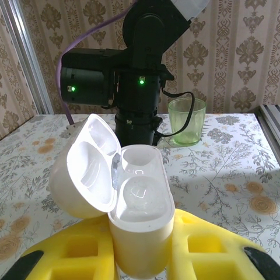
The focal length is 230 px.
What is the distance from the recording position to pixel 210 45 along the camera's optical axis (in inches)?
24.33

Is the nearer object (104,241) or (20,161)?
(104,241)

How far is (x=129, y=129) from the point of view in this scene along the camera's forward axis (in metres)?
0.306

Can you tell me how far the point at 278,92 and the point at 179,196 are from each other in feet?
1.543

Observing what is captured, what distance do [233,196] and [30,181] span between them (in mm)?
397

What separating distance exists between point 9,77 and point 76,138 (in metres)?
0.755

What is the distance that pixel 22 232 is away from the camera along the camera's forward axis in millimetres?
359

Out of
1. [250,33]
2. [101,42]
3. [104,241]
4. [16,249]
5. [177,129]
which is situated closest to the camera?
[104,241]

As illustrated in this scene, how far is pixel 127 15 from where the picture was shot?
0.241 m

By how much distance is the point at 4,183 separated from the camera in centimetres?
47.5

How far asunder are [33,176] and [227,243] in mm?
493

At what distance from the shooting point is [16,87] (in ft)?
2.376

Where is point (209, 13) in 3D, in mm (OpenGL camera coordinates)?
(178, 327, -581)

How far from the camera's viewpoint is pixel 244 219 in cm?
33.7

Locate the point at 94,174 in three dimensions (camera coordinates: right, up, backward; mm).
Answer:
(-16, -12, -79)

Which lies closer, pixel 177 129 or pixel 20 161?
pixel 177 129

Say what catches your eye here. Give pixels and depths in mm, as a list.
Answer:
- white charging case (140, 204): 77 mm

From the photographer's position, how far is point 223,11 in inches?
22.57
